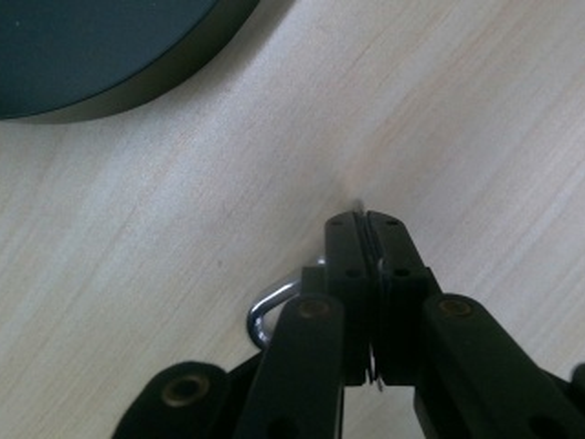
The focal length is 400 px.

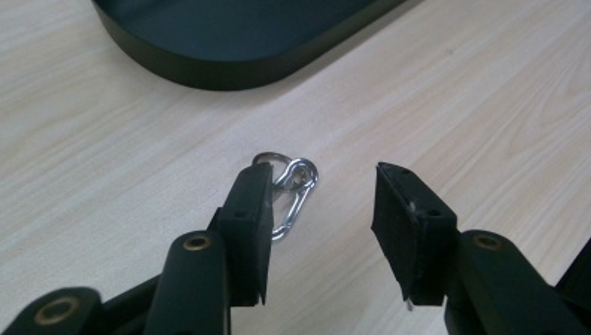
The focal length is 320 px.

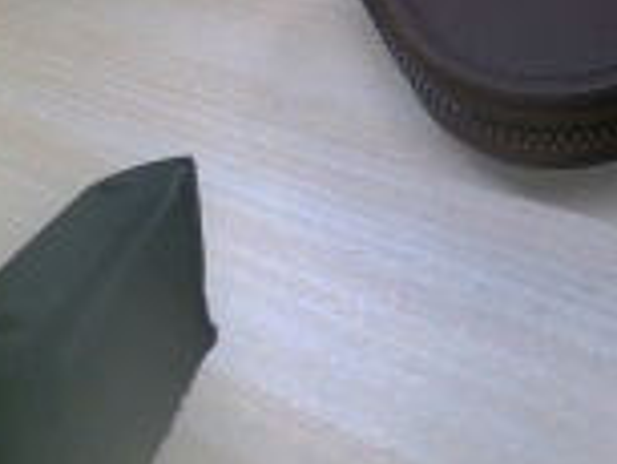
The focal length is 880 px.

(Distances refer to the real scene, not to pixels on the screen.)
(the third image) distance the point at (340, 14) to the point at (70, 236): 12.1 cm
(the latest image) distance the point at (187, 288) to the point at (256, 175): 8.5 cm
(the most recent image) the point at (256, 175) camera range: 18.1 cm
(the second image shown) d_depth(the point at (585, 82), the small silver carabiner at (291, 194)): 7.3 cm
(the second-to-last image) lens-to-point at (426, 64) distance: 22.5 cm
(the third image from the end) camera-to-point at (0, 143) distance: 12.2 cm
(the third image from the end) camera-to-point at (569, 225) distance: 13.0 cm
